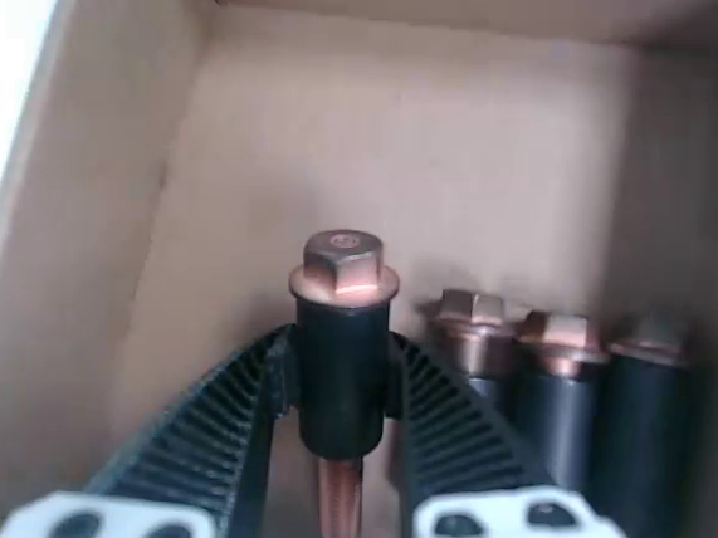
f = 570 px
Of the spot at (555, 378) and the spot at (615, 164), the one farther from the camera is the spot at (615, 164).
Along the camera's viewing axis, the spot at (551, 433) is 12.9 centimetres out.
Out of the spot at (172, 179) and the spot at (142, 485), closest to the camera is the spot at (142, 485).
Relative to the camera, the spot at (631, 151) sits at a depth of 15.2 centimetres.
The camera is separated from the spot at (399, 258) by 15.7 centimetres.
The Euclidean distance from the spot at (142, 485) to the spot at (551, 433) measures 8.8 centimetres.
